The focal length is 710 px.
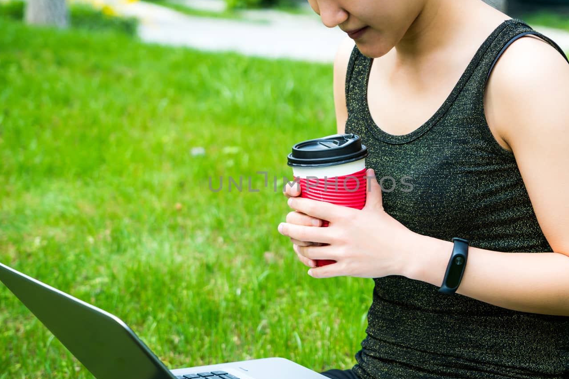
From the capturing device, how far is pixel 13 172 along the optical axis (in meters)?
4.58

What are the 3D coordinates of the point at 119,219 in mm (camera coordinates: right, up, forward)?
(-903, -163, 3948)

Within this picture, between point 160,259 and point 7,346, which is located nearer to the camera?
point 7,346

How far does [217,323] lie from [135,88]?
3455 millimetres

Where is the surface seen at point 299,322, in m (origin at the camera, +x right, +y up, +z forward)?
(0.06, -0.54, 2.92)

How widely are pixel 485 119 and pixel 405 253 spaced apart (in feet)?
1.05

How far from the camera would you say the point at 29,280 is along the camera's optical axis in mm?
1274

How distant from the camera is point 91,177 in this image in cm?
450

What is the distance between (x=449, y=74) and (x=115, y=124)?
399 cm

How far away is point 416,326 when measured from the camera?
1.56m

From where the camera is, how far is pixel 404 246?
1317 mm

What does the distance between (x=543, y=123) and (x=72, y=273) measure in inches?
99.7

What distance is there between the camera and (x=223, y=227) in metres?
3.80

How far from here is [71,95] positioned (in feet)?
18.6

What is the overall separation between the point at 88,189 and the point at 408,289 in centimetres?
311

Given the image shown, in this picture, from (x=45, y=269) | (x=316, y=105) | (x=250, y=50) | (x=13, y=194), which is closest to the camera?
(x=45, y=269)

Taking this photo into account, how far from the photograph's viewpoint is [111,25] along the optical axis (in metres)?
10.5

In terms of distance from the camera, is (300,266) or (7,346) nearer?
(7,346)

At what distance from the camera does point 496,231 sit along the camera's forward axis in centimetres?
146

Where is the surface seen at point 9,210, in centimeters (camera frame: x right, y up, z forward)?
(-155, -12, 409)

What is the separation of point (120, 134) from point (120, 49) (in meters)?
2.36

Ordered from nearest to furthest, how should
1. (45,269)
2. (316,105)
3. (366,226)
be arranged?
(366,226) → (45,269) → (316,105)
